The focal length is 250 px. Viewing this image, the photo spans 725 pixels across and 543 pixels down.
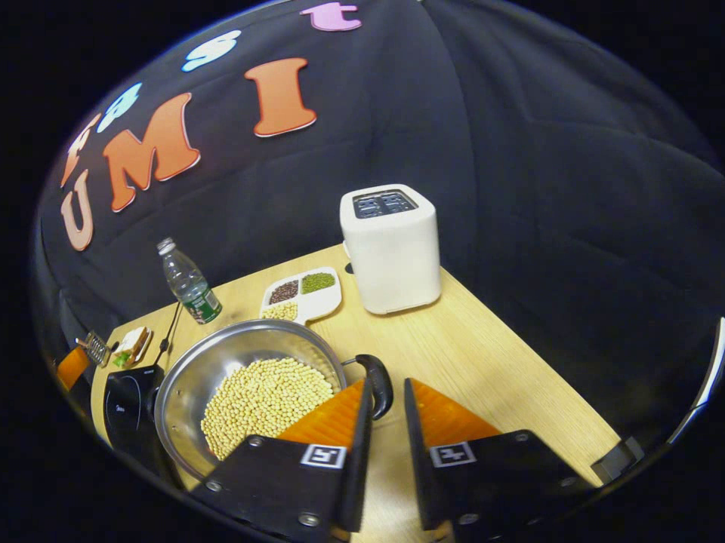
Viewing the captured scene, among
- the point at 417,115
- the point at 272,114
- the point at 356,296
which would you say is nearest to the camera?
the point at 356,296

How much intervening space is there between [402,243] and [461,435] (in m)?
0.245

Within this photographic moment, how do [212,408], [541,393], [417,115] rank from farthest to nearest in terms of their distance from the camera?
[417,115] > [212,408] > [541,393]

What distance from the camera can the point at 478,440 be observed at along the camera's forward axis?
58mm

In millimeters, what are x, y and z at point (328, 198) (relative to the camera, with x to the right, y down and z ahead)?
(-98, -234, 657)

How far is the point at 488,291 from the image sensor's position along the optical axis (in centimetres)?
80.5

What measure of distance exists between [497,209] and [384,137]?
0.423 metres

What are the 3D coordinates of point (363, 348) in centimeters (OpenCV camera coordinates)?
(0.0, 11.6, 30.5)

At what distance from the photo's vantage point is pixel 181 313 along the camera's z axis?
19.81 inches

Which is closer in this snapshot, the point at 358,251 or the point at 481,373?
the point at 481,373

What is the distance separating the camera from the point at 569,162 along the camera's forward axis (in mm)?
364

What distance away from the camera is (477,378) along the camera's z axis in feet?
0.728

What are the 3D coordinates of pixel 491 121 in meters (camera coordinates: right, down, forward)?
(0.367, -0.518, 0.511)

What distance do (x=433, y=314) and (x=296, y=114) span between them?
649 millimetres

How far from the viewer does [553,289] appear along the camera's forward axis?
543 millimetres

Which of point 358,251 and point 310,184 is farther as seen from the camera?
point 310,184

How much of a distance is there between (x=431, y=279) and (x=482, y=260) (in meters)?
0.580

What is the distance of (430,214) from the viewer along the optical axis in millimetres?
278

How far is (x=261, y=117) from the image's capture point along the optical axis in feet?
1.576

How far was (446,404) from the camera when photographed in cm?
9.6

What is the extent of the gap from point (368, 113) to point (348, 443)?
2.533 ft

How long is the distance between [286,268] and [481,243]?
63.6 cm

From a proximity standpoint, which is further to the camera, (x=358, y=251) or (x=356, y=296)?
(x=356, y=296)
